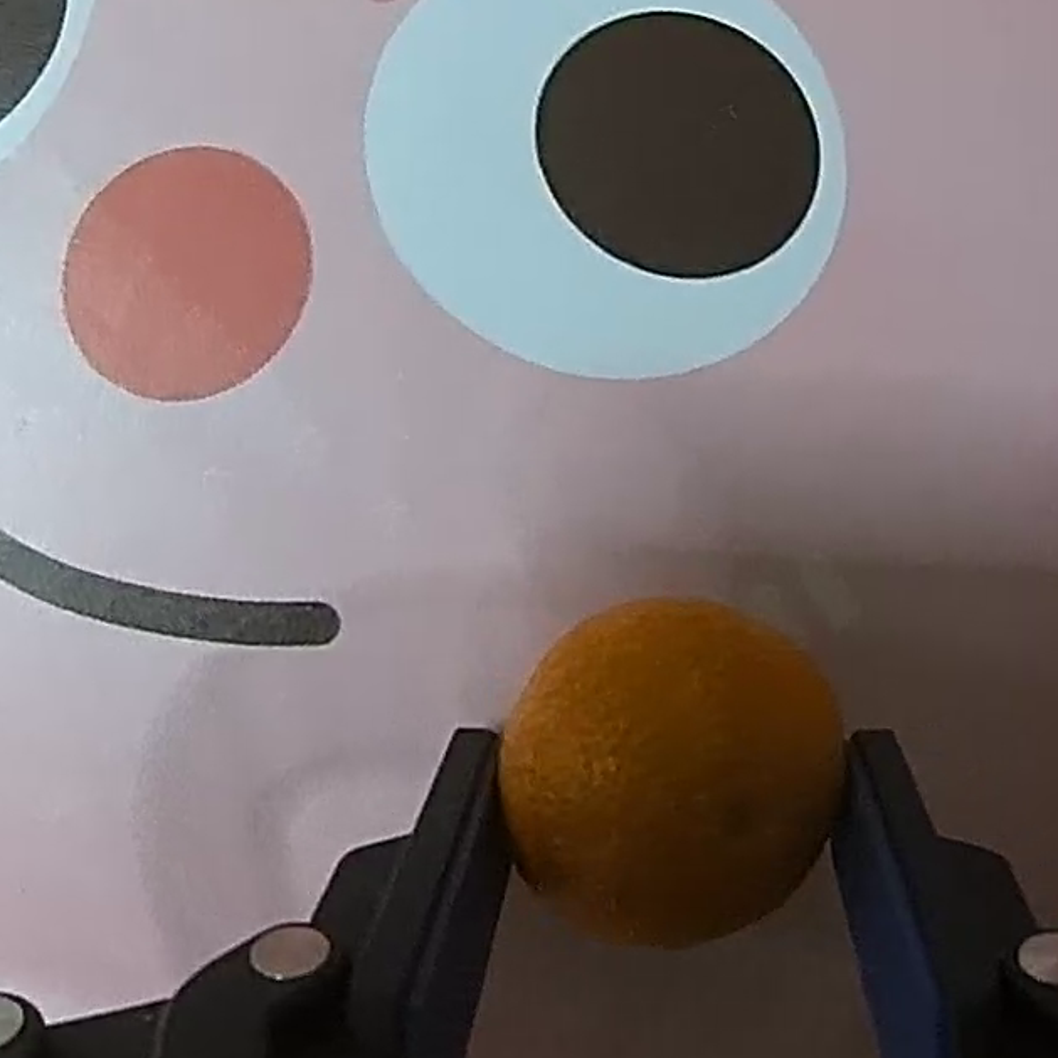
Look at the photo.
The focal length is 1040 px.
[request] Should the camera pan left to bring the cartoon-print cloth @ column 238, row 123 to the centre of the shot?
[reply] yes
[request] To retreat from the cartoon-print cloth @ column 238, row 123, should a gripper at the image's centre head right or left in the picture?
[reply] right
